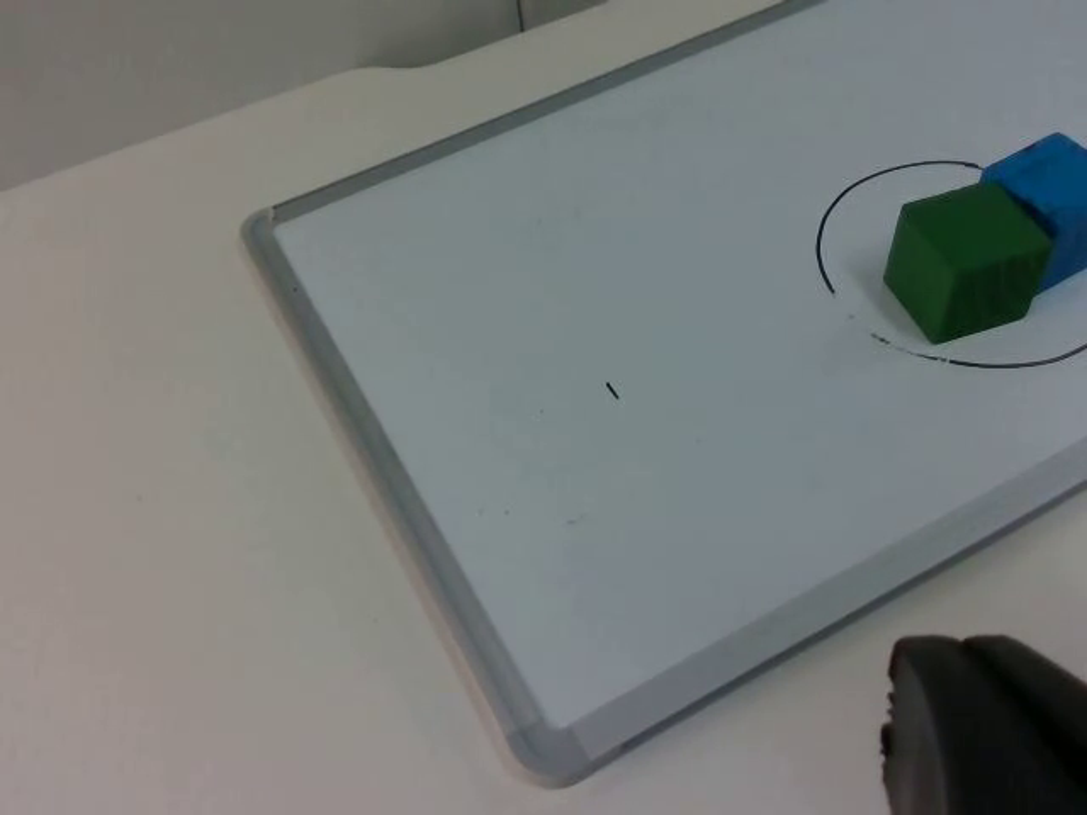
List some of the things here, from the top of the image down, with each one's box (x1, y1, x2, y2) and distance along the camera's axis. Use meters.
whiteboard: [246, 0, 1087, 781], 0.510 m
green cube: [885, 183, 1053, 343], 0.472 m

